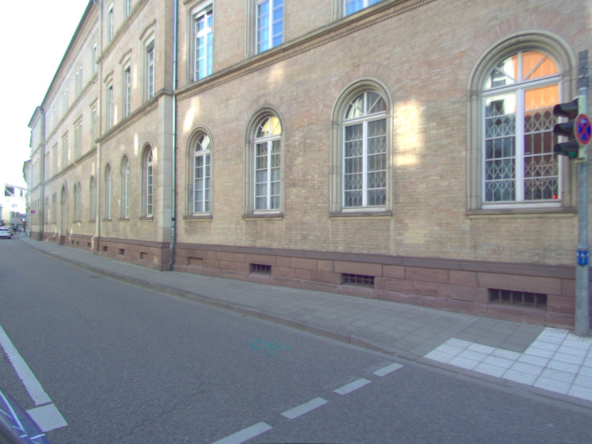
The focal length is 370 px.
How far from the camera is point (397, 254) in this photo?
734cm

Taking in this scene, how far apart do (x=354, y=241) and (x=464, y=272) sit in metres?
2.35

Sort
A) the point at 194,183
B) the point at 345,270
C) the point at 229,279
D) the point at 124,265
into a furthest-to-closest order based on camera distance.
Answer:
the point at 124,265, the point at 194,183, the point at 229,279, the point at 345,270

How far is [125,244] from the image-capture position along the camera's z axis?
15.7 m

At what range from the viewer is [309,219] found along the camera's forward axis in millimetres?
8779

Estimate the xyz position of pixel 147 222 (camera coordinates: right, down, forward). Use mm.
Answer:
(-5500, 1, 13770)

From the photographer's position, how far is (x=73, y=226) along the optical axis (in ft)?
88.0

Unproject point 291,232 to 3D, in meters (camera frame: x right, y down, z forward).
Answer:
(-0.10, 0.25, 9.17)

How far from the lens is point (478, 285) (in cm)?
622

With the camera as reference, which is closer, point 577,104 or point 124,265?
point 577,104

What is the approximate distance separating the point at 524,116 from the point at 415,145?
182cm

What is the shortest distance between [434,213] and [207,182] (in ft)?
24.9

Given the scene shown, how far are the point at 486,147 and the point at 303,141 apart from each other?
4.06 m

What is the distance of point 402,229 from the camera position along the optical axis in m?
7.26

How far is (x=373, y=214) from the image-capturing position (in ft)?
25.1

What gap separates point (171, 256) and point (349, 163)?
6.99 meters

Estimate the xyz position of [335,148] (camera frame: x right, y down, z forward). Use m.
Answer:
(0.90, -1.62, 8.33)

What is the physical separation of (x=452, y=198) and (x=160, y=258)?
9411mm

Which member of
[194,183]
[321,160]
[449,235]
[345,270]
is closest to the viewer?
[449,235]

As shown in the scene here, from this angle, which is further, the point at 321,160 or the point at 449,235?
the point at 321,160

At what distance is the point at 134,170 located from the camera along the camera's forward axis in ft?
49.6

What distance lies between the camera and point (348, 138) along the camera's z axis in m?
8.69

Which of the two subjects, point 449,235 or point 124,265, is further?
point 124,265
